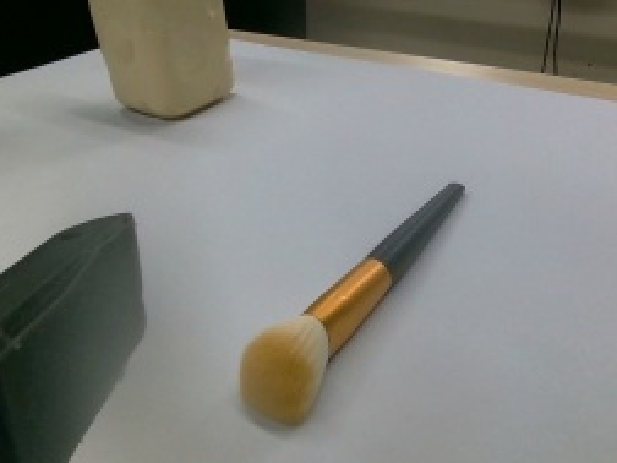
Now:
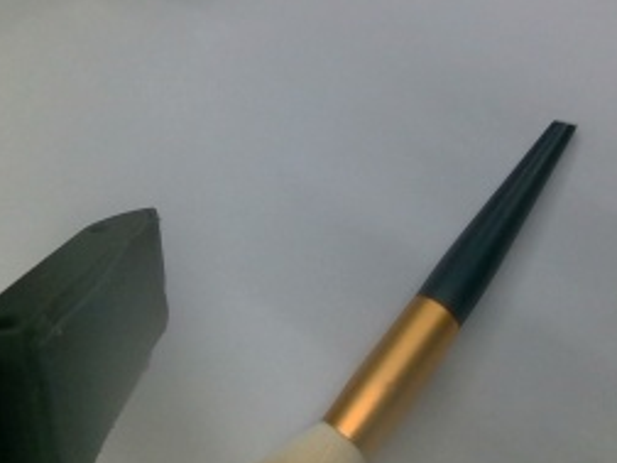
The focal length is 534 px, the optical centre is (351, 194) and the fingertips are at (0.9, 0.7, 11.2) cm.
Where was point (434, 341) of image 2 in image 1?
[377, 282]
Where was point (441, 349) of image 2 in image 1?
[383, 289]
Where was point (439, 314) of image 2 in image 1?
[380, 268]
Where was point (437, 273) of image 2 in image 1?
[377, 248]
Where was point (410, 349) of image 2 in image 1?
[361, 282]
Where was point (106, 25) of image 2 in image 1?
[131, 158]
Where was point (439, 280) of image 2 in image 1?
[379, 251]
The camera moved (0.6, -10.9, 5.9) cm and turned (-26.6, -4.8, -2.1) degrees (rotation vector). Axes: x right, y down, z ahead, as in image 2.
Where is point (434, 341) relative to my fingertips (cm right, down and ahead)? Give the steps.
Same point in image 1: (377, 282)
Lens distortion: small
Corrected for the turn = (377, 282) rotated by (26.6, 4.8, 2.1) degrees = (426, 30)
Parallax in y = 30 - 341 = -311 px
Pixels from centre = 30 - 194 = -164 px
Depth = (focal length * move down - pixels from centre * move ahead) / parallax = (534 * (-10.9) - (-164) * 5.9) / (-311) = (-5820.6 - (-967.6)) / (-311) = -4853 / (-311) = 15.6 cm
Right of the camera = (x - centre x) * depth / focal length = (434 - 351) * 15.6 / 534 = 2.4 cm
Down from the camera = (y - centre y) * depth / focal length = (341 - 194) * 15.6 / 534 = 4.3 cm
Offset = (right, down, depth) - fingertips = (2.4, 4.3, 15.6) - (0.9, 0.7, 11.2) = (1.5, 3.6, 4.4) cm
Between the fingers? no
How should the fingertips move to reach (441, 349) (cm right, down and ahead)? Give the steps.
Same point in image 1: (383, 289)
Lens distortion: small
Corrected for the turn = (383, 289) rotated by (26.6, 4.8, 2.1) degrees = (432, 37)
Parallax in y = 37 - 349 = -312 px
Pixels from centre = 37 - 194 = -157 px
Depth = (focal length * move down - pixels from centre * move ahead) / parallax = (534 * (-10.9) - (-157) * 5.9) / (-312) = (-5820.6 - (-926.3)) / (-312) = -4894.3 / (-312) = 15.7 cm
Right of the camera = (x - centre x) * depth / focal length = (441 - 351) * 15.7 / 534 = 2.6 cm
Down from the camera = (y - centre y) * depth / focal length = (349 - 194) * 15.7 / 534 = 4.6 cm
Offset = (right, down, depth) - fingertips = (2.6, 4.6, 15.7) - (0.9, 0.7, 11.2) = (1.7, 3.9, 4.5) cm
Between the fingers? no
